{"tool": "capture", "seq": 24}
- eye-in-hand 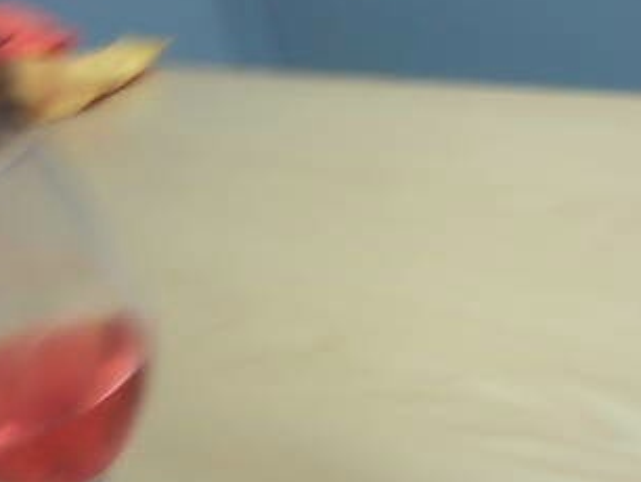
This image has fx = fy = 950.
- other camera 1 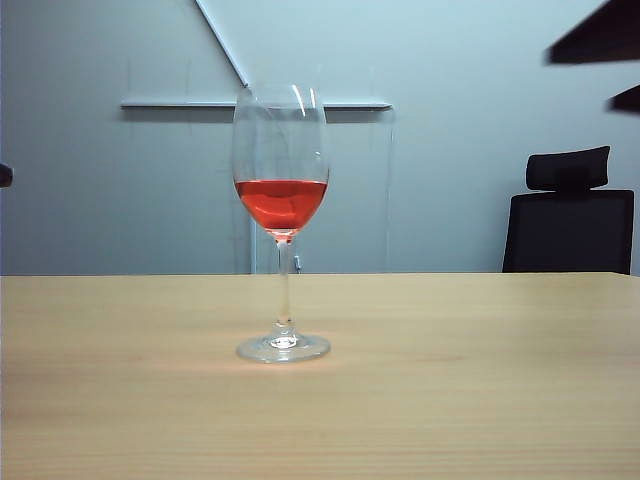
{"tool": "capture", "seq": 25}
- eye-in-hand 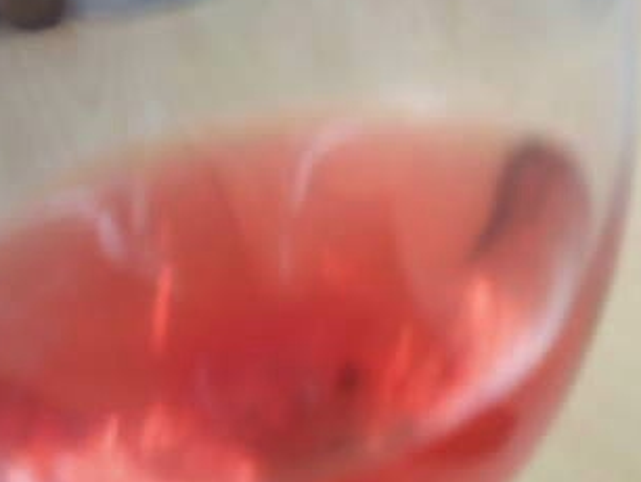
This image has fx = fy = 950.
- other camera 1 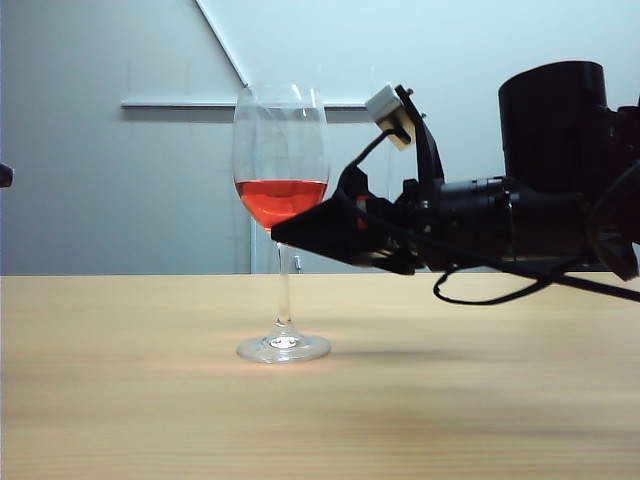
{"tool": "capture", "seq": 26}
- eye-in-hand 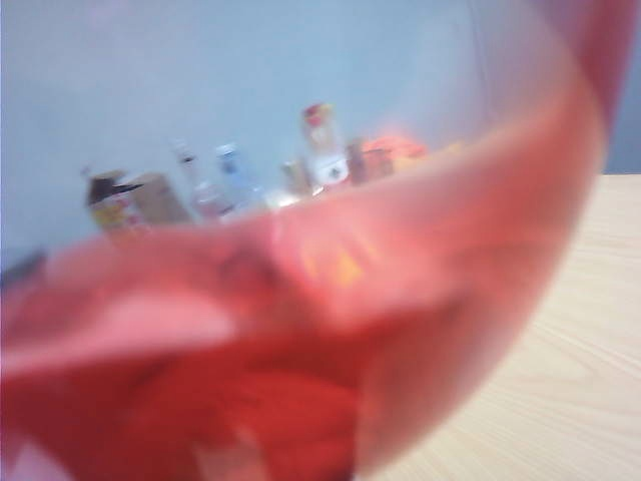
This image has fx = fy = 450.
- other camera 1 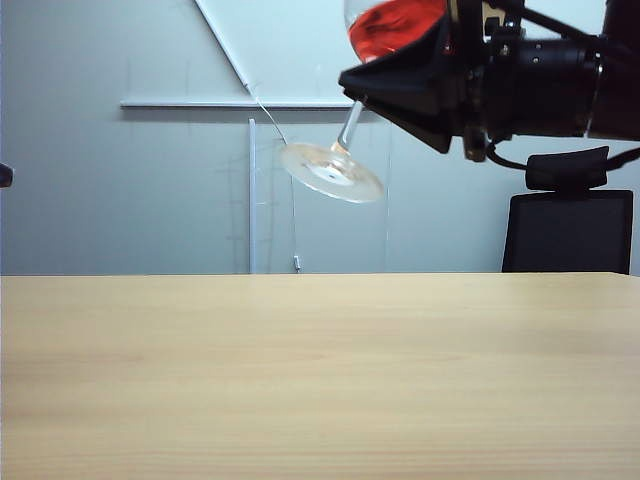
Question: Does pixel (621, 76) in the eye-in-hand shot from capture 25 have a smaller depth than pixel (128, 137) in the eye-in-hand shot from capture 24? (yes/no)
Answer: Yes

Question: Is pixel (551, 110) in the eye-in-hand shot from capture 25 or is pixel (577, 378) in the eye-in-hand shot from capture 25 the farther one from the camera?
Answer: pixel (551, 110) in the eye-in-hand shot from capture 25

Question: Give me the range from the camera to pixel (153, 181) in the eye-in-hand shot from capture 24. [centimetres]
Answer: 88.5

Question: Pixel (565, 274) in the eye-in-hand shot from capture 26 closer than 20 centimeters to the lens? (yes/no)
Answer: No

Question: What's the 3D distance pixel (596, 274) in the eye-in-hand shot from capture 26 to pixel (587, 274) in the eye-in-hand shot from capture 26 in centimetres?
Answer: 0.9

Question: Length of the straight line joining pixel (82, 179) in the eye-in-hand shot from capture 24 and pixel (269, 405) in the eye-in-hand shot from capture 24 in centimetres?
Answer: 48.9

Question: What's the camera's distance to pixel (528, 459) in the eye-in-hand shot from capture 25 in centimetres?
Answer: 25.0

